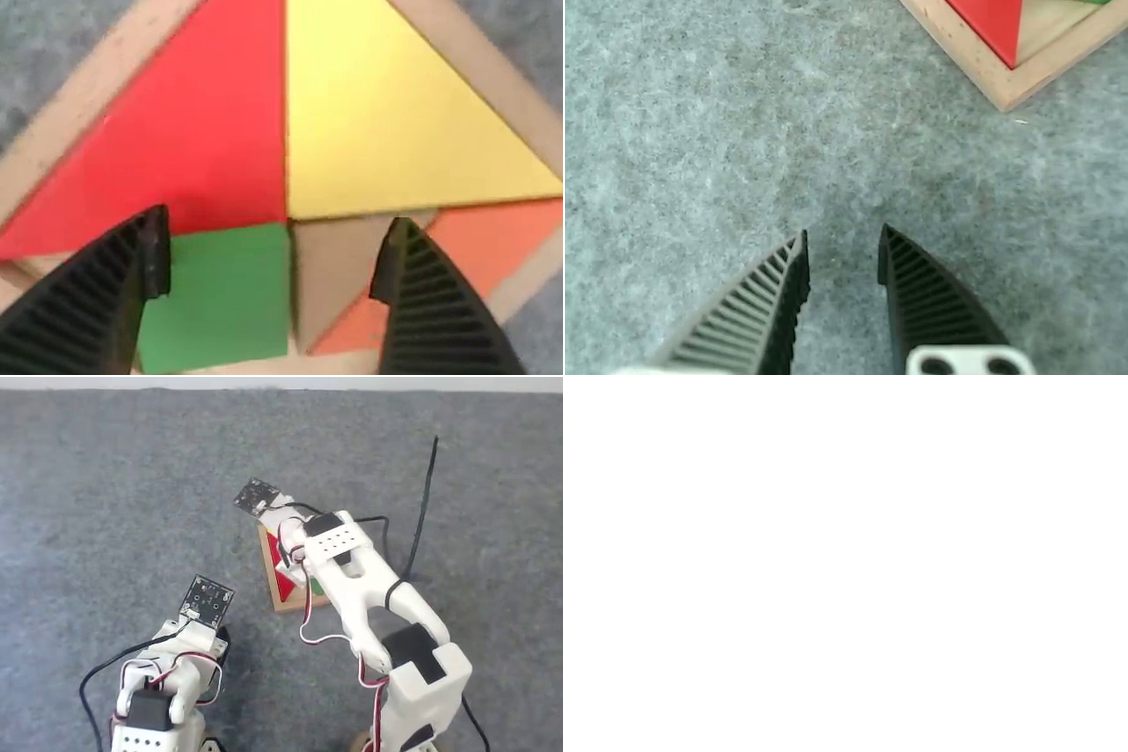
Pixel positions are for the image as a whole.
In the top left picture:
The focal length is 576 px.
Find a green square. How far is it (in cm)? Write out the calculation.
Pixel: (225, 295)
Edges: (205, 233), (222, 364)
Size in the image = √((222 − 205)² + (364 − 233)²) = 132 px
Physical size ≈ 3.3 cm
Depth = focal length × physical size ÷ size in the image = 576 × 3.3 ÷ 132 = 14.4 cm
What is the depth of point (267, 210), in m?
0.138
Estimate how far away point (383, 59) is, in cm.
13.3
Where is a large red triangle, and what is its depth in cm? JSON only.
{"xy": [193, 122], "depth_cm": 13.2}
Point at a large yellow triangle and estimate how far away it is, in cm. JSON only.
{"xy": [371, 109], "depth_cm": 13.5}
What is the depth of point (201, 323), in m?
0.137
